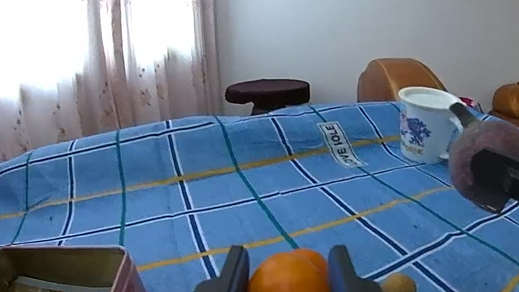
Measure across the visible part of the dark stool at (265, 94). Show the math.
Physical size ≈ 57.1 cm
Opposite edges: (227, 101), (309, 88)
Size in pixels = √((309 - 227)² + (101 - 88)²) = 83 px
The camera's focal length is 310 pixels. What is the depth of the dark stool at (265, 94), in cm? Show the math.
Distance = focal length · physical size / size in pixels = 310 · 57.1 / 83 = 213.3 cm
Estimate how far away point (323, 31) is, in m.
2.30
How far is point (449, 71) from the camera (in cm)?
226.0
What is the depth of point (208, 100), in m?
2.33
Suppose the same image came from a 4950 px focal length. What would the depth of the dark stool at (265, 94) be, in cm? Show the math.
Distance = focal length · physical size / size in pixels = 4950 · 57.1 / 83 = 3405.4 cm
